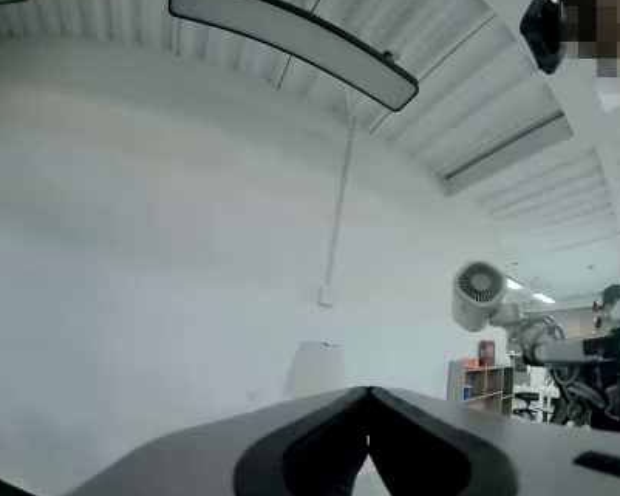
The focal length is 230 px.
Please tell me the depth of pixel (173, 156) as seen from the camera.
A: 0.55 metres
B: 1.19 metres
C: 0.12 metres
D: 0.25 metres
B
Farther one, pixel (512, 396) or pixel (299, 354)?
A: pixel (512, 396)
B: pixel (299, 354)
A
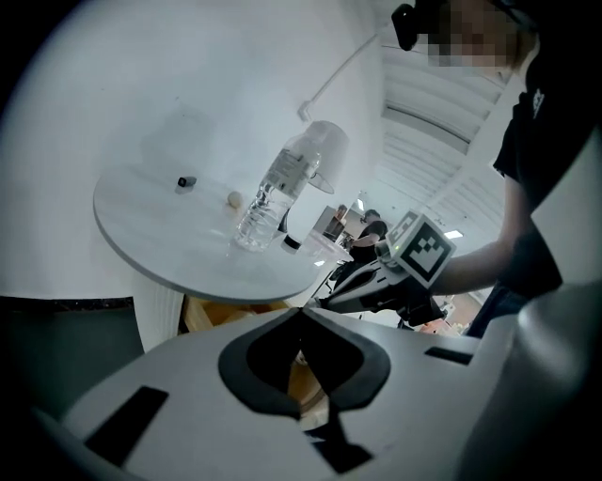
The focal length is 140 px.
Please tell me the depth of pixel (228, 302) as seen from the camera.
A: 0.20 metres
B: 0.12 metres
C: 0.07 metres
B
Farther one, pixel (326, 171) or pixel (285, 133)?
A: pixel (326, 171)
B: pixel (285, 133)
B
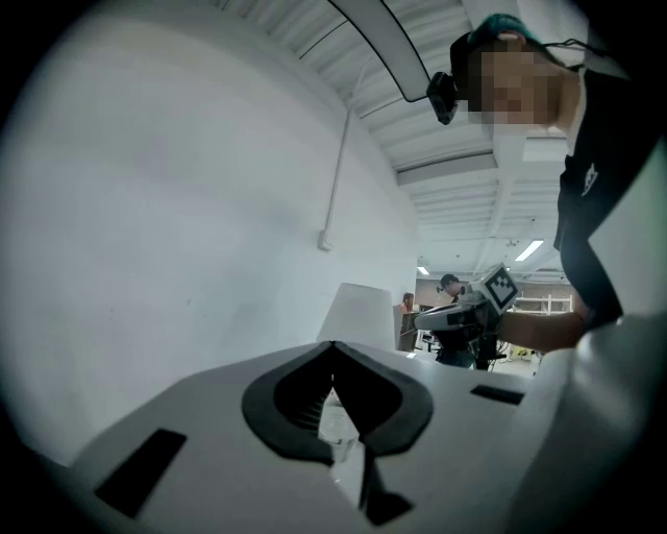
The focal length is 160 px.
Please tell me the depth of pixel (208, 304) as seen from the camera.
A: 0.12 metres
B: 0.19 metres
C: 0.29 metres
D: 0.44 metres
D
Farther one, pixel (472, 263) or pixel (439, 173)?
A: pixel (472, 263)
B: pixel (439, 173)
A
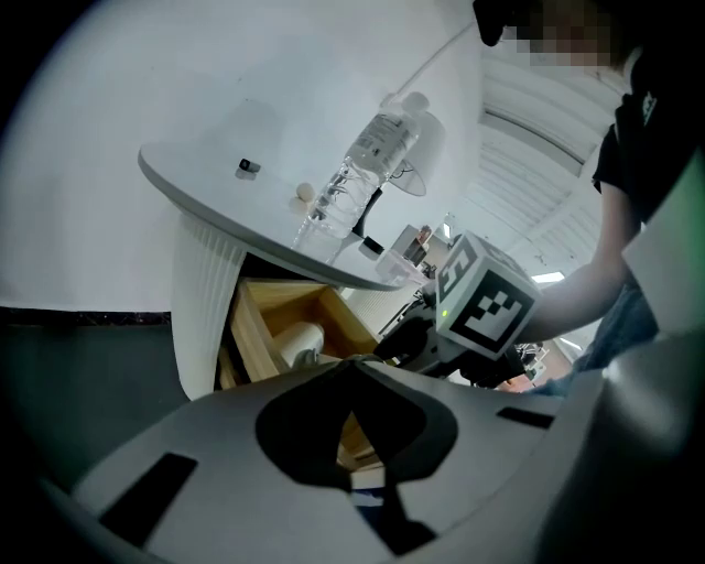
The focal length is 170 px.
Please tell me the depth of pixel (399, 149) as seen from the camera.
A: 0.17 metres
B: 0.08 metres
A
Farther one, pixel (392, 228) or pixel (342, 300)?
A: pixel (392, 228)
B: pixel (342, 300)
A
